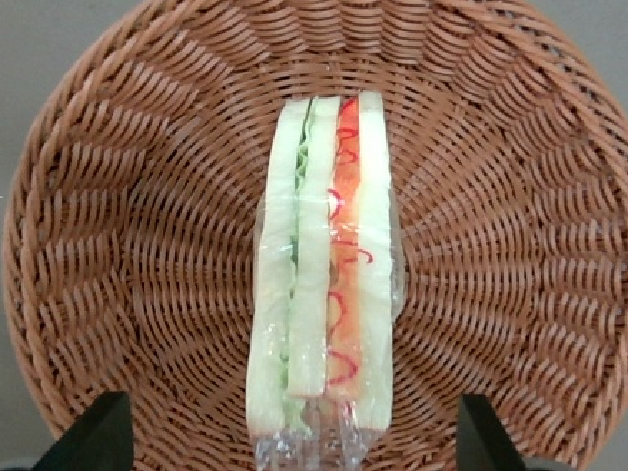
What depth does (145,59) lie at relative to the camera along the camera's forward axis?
0.778ft

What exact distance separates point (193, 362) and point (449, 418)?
0.142m

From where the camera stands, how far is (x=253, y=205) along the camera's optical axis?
280mm

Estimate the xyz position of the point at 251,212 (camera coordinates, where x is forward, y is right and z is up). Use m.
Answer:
(0.281, -0.031, 0.012)

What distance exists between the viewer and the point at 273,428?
176mm

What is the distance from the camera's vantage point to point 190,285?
291 millimetres

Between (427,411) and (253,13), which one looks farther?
(427,411)

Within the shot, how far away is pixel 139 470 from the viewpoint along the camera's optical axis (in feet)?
0.907

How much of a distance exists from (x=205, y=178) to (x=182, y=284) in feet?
0.185

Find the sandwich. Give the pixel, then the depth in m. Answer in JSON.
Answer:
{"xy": [322, 275], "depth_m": 0.195}

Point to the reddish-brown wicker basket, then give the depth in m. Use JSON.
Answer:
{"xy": [108, 232], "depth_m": 0.282}

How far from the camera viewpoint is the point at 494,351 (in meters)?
0.290

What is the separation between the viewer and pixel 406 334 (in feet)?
0.954

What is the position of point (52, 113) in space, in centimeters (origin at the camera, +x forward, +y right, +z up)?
(23.6, -10.9, 5.1)

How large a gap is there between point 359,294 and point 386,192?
0.141ft

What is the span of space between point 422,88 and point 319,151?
8.1 cm

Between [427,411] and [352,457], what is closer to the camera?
[352,457]

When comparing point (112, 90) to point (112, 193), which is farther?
point (112, 193)

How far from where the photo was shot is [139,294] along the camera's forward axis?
0.293 meters
